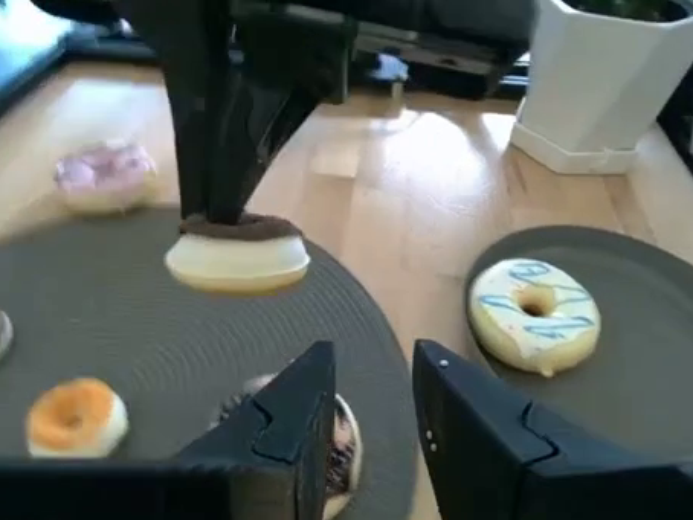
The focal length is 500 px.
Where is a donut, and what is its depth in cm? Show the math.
Position in the image: (535, 319)
Opposite edges: (469, 295), (597, 337)
Apparent size = √((597 - 469)² + (337 - 295)²) = 135 px
Actual size ≈ 8.0 cm
Depth = focal length · actual size / apparent size = 500 · 8.0 / 135 = 29.6 cm
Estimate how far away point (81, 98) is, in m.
0.577
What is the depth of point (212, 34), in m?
0.157
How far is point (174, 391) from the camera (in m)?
0.302
